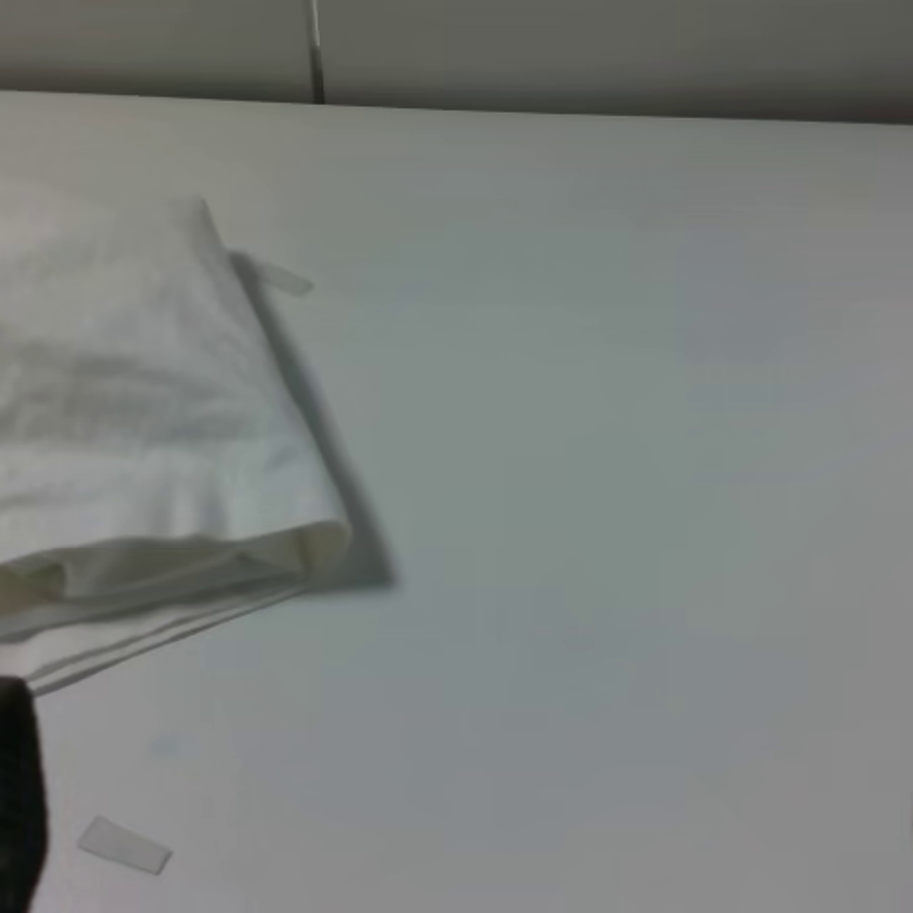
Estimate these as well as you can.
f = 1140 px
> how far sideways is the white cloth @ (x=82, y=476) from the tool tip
Left 12.6 cm
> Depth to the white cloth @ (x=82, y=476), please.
Approximately 39.3 cm
